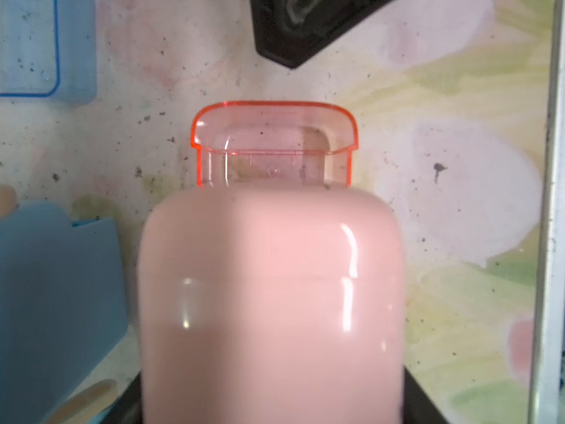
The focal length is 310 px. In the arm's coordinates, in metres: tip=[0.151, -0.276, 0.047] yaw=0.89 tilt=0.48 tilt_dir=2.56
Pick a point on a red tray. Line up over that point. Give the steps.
Red tray: at (273, 143)
Where the gripper would land: (278, 301)
Offset right in the picture ≈ -0.002 m
Offset up in the picture ≈ 0.066 m
Picture right, in the arm's axes = (cos(yaw), sin(yaw)) = (cos(0.89), sin(0.89)) = (0.629, 0.777)
Picture up, in the arm's axes = (-sin(yaw), cos(yaw)) = (-0.777, 0.629)
Move = offset right · picture right + offset up · picture up = -0.002 · (0.629, 0.777) + 0.066 · (-0.777, 0.629) = (-0.053, 0.040) m
New position = tip + move = (0.151, -0.276) + (-0.053, 0.040) = (0.098, -0.236) m
Distance to move = √((-0.053)² + 0.040²) = 0.066 m
Lined up before moving (within 0.02 m)? 0.066 ≥ 0.02, so no
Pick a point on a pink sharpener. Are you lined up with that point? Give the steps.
Pink sharpener: at (270, 314)
Where the gripper would land: (278, 301)
Offset right in the picture ≈ 0.002 m
Offset up in the picture ≈ 0.028 m (as if seen from straight overhead; perspective puts the point's pixel below the landing spot)
Picture right, in the arm's axes = (cos(yaw), sin(yaw)) = (cos(0.89), sin(0.89)) = (0.629, 0.777)
Picture up, in the arm's axes = (-sin(yaw), cos(yaw)) = (-0.777, 0.629)
Move = offset right · picture right + offset up · picture up = 0.002 · (0.629, 0.777) + 0.028 · (-0.777, 0.629) = (-0.020, 0.019) m
New position = tip + move = (0.151, -0.276) + (-0.020, 0.019) = (0.131, -0.257) m
Distance to move = √((-0.020)² + 0.019²) = 0.028 m
Lined up (within 0.02 m)? 0.028 ≥ 0.02, so no
